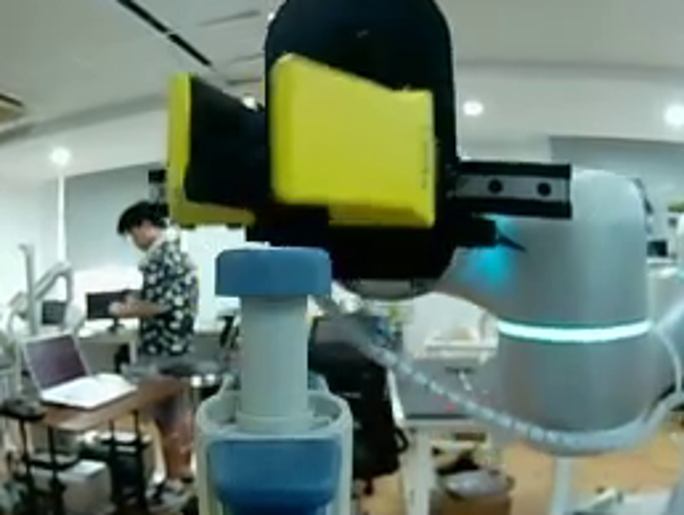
Prompt: Is the spot at 25,168 less than 9.3 metres out from the lens?
Response: Yes

Prompt: Depth to the spot at 637,14, please. (in m) Tell me briefly.
Response: Somewhere near 2.69 metres.

Prompt: If I drew a straight line from the spot at 25,168 to the spot at 531,70, how long would it be (m)? Tell me briefly.
Response: Just about 4.95 metres.

Prompt: How far off is the spot at 125,444 from whoever took this picture (m)? Tell me briefly.
Response: It's about 2.53 metres away.

